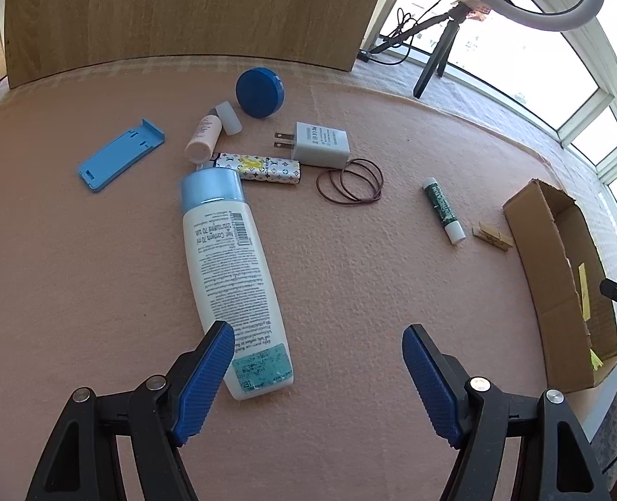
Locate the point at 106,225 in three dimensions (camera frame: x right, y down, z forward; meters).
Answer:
(-0.147, -0.018, 0.166)

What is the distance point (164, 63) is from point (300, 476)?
43.3 cm

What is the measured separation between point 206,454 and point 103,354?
0.086 metres

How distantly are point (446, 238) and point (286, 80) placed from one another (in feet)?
0.832

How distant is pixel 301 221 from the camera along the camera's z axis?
21.1 centimetres

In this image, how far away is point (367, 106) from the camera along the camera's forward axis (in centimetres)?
31.4

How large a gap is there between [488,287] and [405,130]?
20.7 cm

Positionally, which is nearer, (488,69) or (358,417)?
(358,417)

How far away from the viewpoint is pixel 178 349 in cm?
14.9

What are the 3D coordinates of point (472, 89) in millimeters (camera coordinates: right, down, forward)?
(393, -393, 519)

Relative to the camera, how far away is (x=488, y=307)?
0.745ft

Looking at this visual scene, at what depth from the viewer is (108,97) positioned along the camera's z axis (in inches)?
8.61

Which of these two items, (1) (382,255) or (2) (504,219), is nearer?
(1) (382,255)

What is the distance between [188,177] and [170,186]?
32 mm

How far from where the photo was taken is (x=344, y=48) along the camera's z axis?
0.318 metres

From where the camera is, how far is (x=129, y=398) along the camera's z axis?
0.210 feet

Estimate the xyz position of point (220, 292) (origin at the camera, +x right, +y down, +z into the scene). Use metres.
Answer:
(-0.047, 0.023, 0.146)

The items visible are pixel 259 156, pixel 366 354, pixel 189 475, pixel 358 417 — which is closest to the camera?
pixel 189 475

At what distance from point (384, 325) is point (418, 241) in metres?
0.087

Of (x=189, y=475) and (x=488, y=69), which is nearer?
(x=189, y=475)

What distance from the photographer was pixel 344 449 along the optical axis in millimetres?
146

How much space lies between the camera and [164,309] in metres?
0.157

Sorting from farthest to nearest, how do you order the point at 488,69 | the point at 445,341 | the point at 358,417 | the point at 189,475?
the point at 488,69, the point at 445,341, the point at 358,417, the point at 189,475
